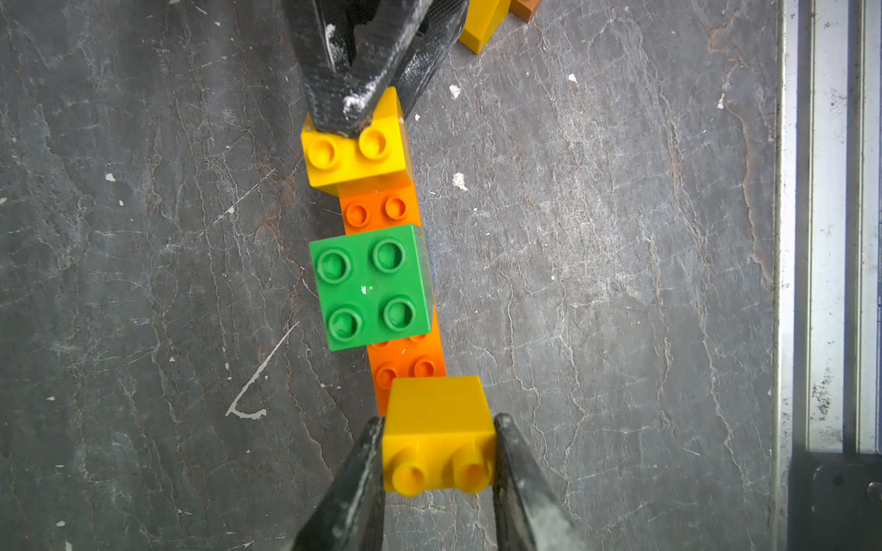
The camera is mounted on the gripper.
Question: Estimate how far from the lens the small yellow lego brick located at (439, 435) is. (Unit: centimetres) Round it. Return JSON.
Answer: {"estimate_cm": 8}

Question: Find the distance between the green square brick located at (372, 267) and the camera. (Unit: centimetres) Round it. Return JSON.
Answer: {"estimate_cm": 10}

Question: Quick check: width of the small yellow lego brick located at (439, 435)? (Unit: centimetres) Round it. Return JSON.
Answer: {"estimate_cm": 3}

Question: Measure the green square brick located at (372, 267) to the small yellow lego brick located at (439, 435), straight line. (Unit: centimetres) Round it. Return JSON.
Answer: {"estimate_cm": 5}

